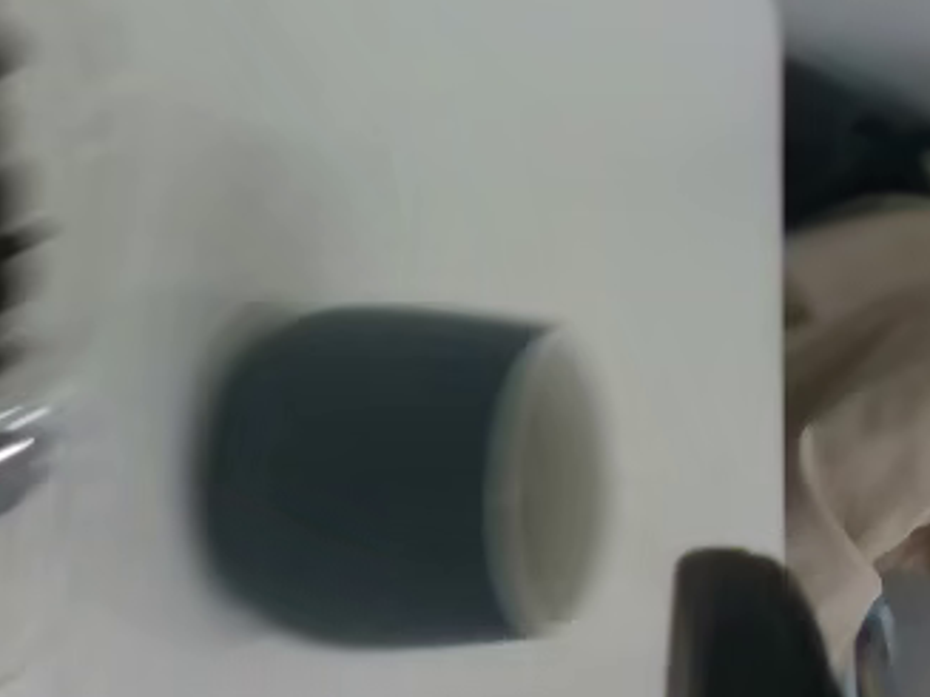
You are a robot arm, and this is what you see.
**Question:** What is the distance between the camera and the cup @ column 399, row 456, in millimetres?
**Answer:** 434 mm

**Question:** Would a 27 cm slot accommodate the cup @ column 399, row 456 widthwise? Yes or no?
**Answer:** yes

